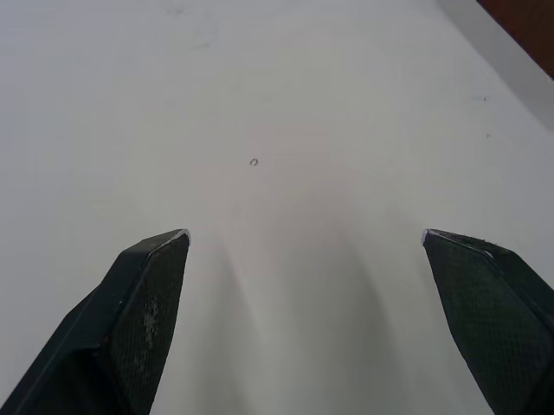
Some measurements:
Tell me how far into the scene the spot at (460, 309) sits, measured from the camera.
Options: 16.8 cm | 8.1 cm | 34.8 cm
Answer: 8.1 cm
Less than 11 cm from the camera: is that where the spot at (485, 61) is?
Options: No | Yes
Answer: No
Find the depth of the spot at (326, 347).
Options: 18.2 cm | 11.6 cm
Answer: 11.6 cm
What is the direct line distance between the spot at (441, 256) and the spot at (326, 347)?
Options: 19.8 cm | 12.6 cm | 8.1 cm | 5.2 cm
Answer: 5.2 cm
